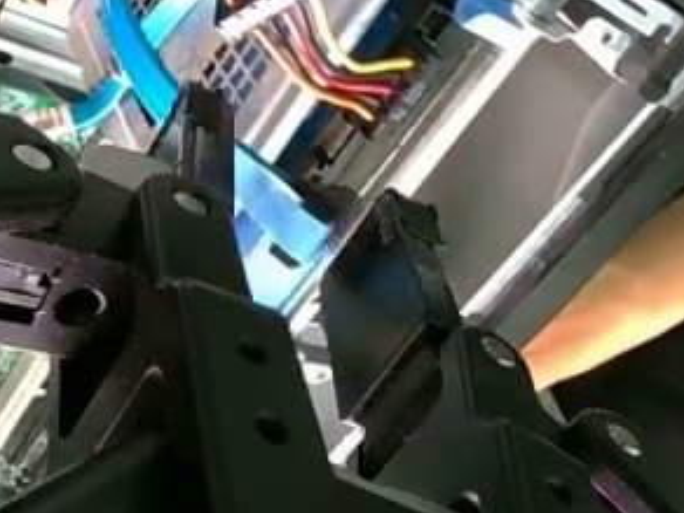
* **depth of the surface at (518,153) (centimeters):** 29.2
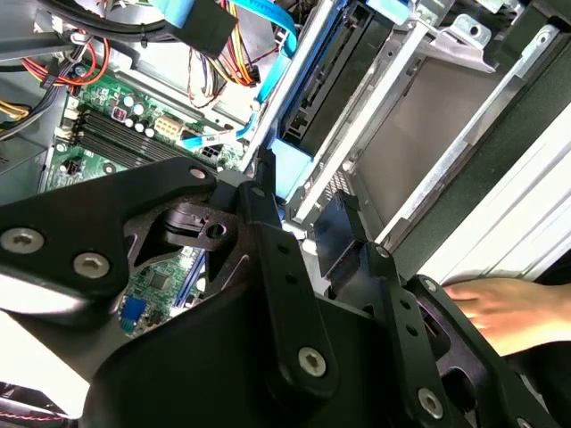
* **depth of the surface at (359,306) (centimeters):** 10.2
